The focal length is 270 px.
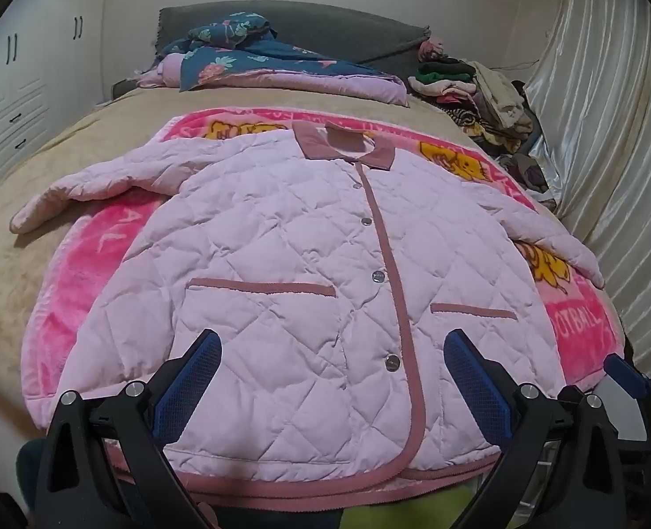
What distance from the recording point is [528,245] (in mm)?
423

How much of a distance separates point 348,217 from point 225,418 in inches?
11.10

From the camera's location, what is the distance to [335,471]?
6.18 inches

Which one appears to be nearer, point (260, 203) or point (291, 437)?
point (291, 437)

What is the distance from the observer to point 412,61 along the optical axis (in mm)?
1633

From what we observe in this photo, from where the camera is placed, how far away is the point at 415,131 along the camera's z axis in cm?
85.7

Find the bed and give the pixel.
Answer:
[4,286]

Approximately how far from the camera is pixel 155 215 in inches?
11.19

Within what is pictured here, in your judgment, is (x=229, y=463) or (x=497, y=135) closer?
(x=229, y=463)

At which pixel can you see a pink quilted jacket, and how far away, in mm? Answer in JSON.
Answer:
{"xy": [296, 260], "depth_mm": 285}

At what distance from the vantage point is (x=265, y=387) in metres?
0.184

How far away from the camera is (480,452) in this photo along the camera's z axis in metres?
0.186

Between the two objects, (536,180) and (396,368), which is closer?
(396,368)

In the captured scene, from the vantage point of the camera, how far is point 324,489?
0.145 m

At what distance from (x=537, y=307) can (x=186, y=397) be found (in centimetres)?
42.8

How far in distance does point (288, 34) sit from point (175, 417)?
2227mm

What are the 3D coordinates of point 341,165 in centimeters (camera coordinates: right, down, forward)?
(2.9, -18.3, 47.9)

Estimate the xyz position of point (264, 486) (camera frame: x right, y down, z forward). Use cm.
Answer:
(-4.1, 14.8, 13.3)

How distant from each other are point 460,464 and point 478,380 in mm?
199
